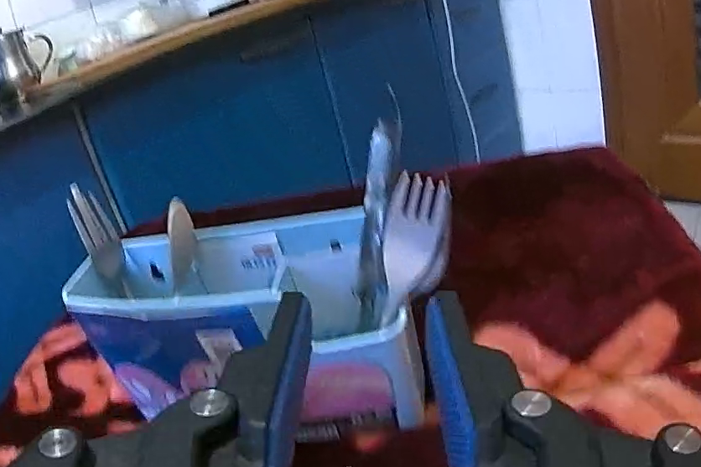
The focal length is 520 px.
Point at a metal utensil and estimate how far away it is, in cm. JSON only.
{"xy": [417, 213], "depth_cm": 23.9}
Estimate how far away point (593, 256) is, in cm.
35.1
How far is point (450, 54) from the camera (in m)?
1.281
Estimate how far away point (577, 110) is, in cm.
147.9
